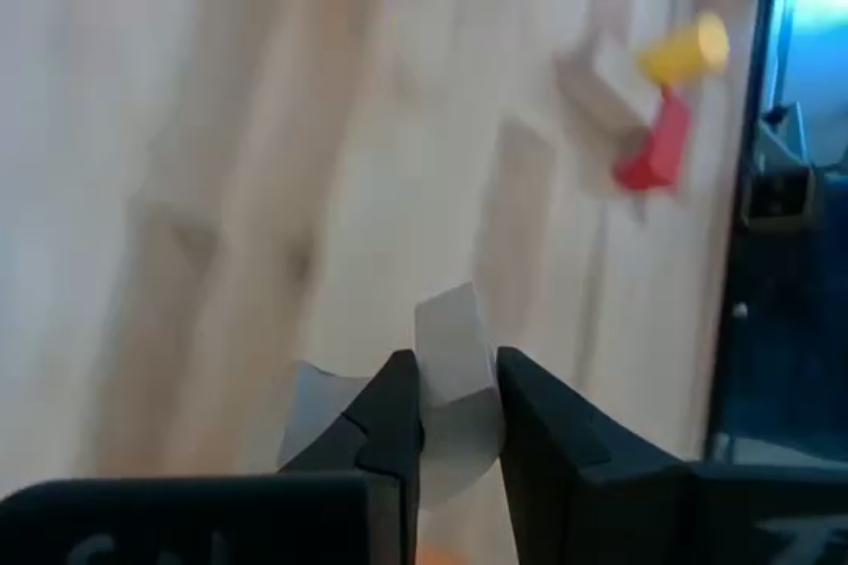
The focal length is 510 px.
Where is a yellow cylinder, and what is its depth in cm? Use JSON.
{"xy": [688, 55], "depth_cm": 30.2}
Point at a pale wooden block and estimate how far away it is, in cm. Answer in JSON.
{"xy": [602, 79], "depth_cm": 30.2}
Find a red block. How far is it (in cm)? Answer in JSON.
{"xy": [646, 171], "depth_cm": 32.5}
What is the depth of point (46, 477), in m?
0.196
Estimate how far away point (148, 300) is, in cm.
21.4
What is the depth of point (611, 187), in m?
0.345
